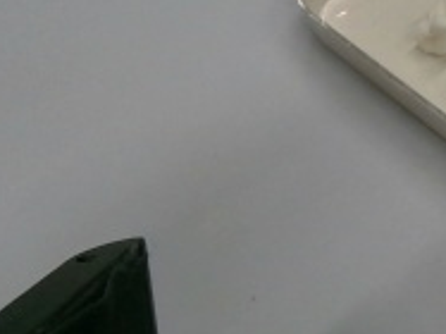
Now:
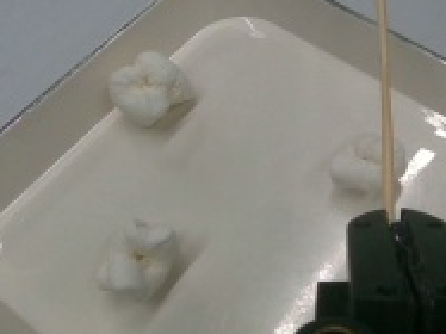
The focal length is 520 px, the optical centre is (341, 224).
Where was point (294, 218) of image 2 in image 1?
out of view
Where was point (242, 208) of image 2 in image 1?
out of view
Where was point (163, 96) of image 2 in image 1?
out of view
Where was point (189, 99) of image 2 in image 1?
out of view
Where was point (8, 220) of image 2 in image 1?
[339, 2]
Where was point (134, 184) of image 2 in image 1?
out of view
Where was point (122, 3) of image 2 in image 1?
out of view
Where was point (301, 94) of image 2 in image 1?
out of view
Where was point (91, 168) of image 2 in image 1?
out of view
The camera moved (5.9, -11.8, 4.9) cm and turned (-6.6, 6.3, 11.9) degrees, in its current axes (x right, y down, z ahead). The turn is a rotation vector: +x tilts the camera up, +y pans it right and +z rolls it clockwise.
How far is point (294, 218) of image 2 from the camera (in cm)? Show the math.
In image 1: out of view, so can't triangulate
Depth by eye ~ 16.6 cm
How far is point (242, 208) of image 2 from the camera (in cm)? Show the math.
In image 1: out of view, so can't triangulate
Depth by eye ~ 16.7 cm
